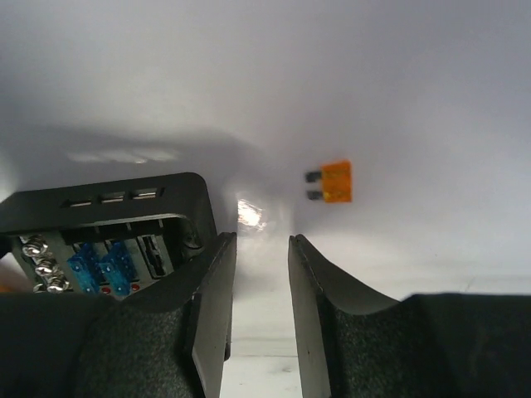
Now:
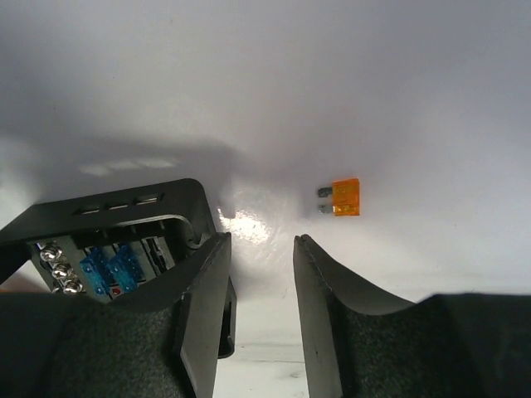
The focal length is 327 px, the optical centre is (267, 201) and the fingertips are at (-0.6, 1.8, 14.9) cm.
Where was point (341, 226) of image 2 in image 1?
[331, 213]
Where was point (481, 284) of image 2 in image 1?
[466, 277]
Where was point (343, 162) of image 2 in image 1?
[338, 146]
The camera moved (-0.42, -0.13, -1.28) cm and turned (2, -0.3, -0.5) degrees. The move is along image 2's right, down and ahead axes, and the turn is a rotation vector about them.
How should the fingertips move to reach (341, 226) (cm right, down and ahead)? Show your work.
Same point in image 1: (331, 213)
Lens distortion: small
With the camera's turn undone = (331, 213) rotated by (-2, 0.3, 0.5) degrees = (333, 225)
Disparity in x = 333 - 341 = -8 px, too small to triangulate
Depth ≈ 16.5 cm
Right of the camera = (x - centre x) · depth / focal length = (341 - 267) · 16.5 / 327 = 3.7 cm
Down from the camera = (y - centre y) · depth / focal length = (226 - 201) · 16.5 / 327 = 1.3 cm
Offset = (right, down, depth) - fingertips = (3.7, 1.3, 16.5) - (-0.6, 1.8, 14.9) = (4.3, -0.5, 1.6) cm
If I closed now, would that point be between the fingertips? maybe
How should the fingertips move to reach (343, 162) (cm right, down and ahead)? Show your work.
Same point in image 1: (338, 146)
Lens distortion: small
With the camera's turn undone = (338, 146) rotated by (-2, 0.3, 0.5) degrees = (340, 158)
Disparity in y = 158 - 162 = -4 px, too small to triangulate
Depth ≈ 14.7 cm
Right of the camera = (x - centre x) · depth / focal length = (343 - 267) · 14.7 / 327 = 3.4 cm
Down from the camera = (y - centre y) · depth / focal length = (162 - 201) · 14.7 / 327 = -1.8 cm
Offset = (right, down, depth) - fingertips = (3.4, -1.8, 14.7) - (-0.6, 1.8, 14.9) = (4.0, -3.6, -0.2) cm
If I closed now, would that point be between the fingertips? no
